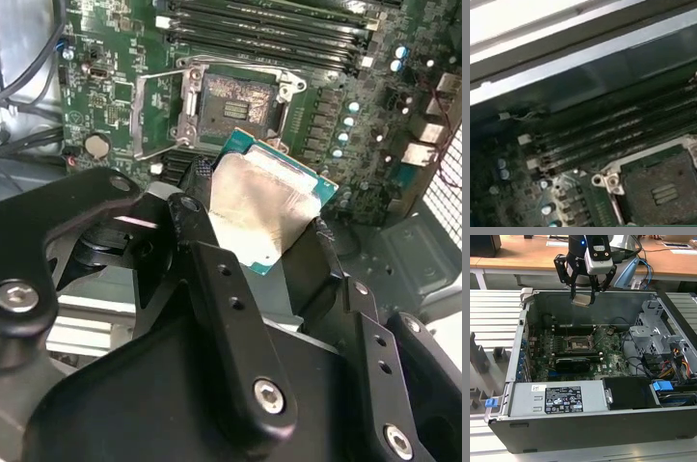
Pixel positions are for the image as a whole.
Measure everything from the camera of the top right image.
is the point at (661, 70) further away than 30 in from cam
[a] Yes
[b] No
b
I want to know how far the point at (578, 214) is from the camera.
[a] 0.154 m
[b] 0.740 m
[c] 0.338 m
c
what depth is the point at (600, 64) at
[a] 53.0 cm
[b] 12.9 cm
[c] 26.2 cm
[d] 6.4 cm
c
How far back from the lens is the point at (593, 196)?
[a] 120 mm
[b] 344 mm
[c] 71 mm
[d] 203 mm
b
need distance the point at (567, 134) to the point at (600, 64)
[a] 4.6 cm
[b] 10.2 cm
b
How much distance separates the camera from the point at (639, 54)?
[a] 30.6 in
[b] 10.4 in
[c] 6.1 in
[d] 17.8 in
b
